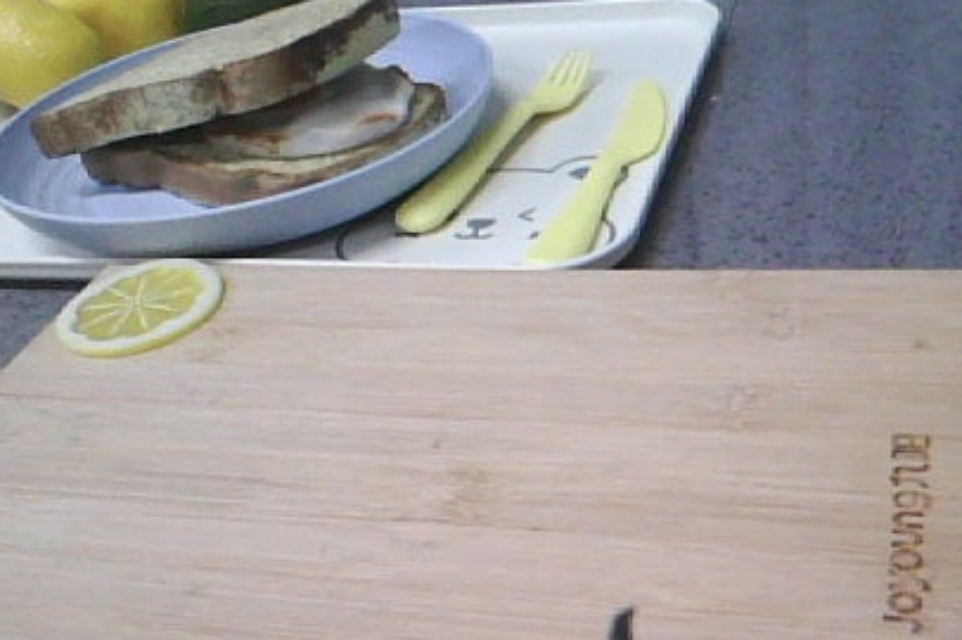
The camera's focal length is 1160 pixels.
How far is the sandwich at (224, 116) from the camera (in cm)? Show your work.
True size ≈ 14.0 cm
Edges: (82, 160), (393, 66)
Size in the image = sqrt((393 - 82)^2 + (160 - 66)^2) = 325 px
Distance from the camera = focal length * true size / size in the image = 1160 * 14.0 / 325 = 50.0 cm
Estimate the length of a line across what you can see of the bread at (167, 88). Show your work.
True size ≈ 16.4 cm
Edges: (32, 129), (397, 20)
Size in the image = sqrt((397 - 32)^2 + (129 - 20)^2) = 381 px
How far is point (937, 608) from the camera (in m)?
0.27
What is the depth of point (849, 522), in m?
0.29
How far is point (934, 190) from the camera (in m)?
0.45
